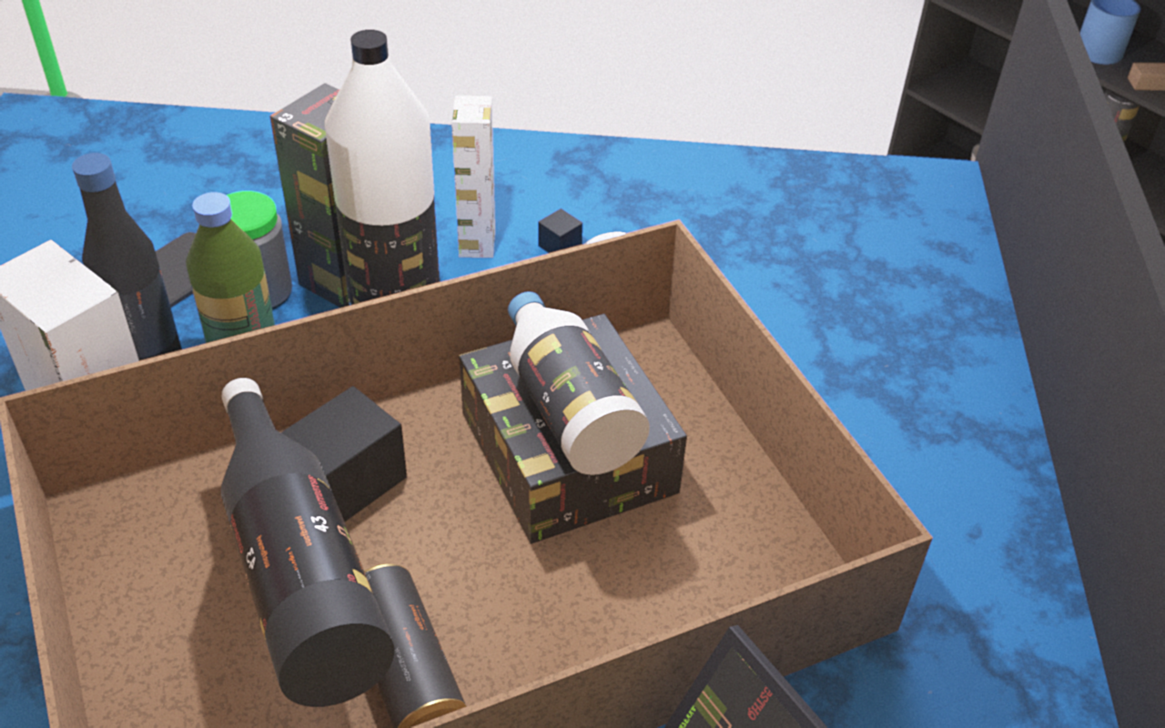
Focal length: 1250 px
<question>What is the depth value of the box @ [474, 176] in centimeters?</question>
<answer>122</answer>
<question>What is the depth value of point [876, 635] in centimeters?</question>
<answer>97</answer>
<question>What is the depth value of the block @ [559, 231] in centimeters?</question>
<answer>128</answer>
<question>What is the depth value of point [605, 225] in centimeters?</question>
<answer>134</answer>
